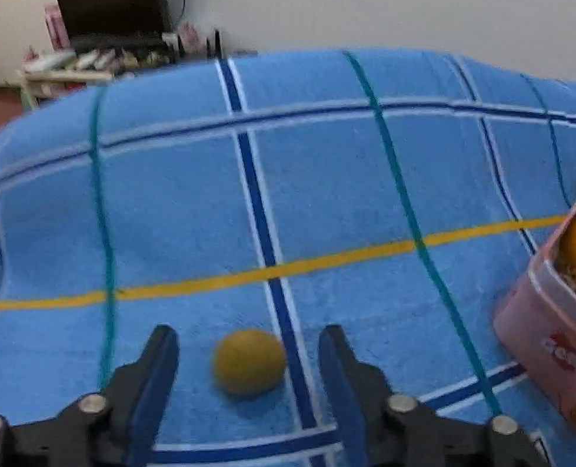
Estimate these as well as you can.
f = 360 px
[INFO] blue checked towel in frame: true
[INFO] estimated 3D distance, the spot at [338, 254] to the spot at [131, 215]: 10.4 centimeters
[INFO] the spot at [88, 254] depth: 16.3 centimeters
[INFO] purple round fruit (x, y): purple round fruit not found
